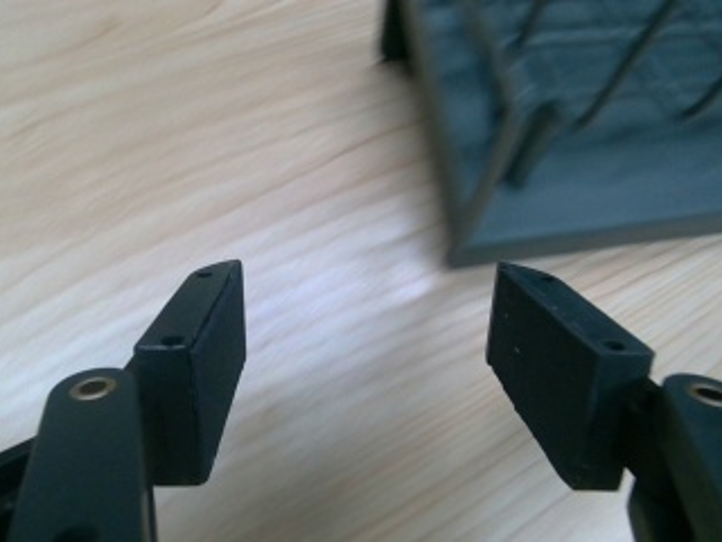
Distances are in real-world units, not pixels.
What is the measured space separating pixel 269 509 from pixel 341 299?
0.057 metres

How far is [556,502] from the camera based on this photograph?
0.394ft

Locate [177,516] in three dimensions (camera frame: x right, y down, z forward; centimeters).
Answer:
(-4.2, 5.6, 10.8)

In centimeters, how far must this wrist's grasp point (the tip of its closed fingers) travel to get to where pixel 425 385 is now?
3.2

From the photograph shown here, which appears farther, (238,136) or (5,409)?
(238,136)

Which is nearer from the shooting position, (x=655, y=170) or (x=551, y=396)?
(x=551, y=396)

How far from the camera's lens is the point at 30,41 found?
17.4 centimetres

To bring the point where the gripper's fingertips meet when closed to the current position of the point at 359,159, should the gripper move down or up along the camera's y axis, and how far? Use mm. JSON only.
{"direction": "up", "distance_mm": 45}

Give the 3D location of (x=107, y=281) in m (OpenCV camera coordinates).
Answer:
(-0.072, 0.003, 0.132)

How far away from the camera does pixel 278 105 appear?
0.173 m

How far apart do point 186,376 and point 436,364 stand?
0.081 meters

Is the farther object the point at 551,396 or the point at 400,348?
the point at 400,348

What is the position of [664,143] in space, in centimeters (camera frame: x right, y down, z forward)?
(9.5, -4.0, 16.2)

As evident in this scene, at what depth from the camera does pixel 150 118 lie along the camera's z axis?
163 millimetres

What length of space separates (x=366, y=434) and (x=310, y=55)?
0.141 metres

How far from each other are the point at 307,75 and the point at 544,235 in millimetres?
103

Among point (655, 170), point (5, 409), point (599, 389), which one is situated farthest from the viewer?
point (655, 170)

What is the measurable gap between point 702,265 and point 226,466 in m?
0.152

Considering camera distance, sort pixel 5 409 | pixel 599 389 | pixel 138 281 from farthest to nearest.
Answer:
pixel 138 281, pixel 5 409, pixel 599 389

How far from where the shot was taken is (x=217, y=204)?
0.150m

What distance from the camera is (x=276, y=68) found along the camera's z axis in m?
0.181

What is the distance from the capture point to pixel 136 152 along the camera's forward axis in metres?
0.155

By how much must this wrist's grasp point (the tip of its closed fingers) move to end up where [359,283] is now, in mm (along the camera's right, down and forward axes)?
(-1, -4, 29)

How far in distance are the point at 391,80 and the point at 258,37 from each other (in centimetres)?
5.5

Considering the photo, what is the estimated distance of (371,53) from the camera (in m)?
0.191

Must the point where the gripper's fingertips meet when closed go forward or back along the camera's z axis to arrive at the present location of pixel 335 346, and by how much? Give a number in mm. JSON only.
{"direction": "forward", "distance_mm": 19}

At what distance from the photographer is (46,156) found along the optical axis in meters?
0.149
